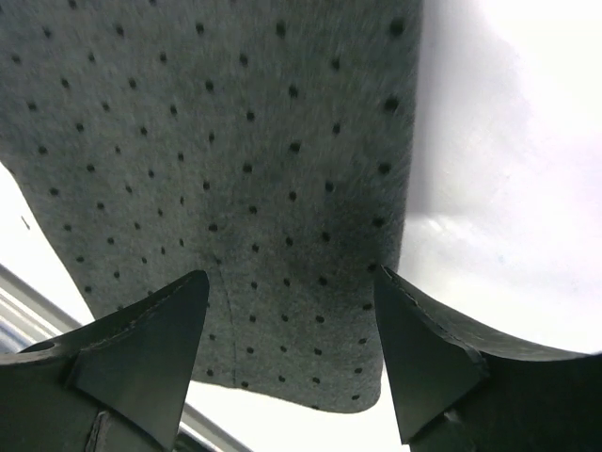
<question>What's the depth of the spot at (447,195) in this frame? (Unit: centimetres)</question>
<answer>15.7cm</answer>
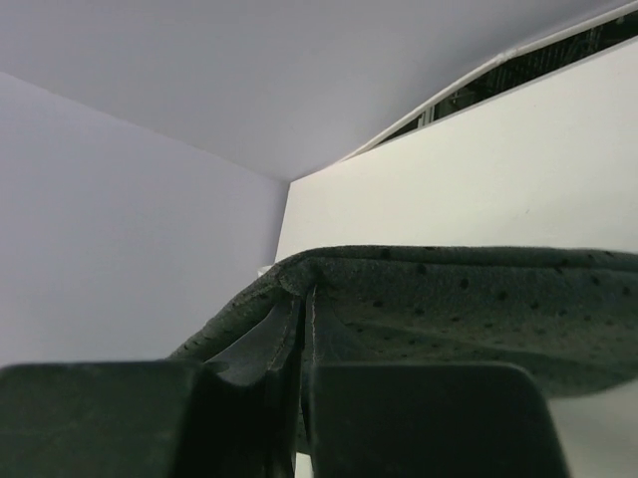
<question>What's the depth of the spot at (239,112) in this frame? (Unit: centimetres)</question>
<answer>78.9cm</answer>
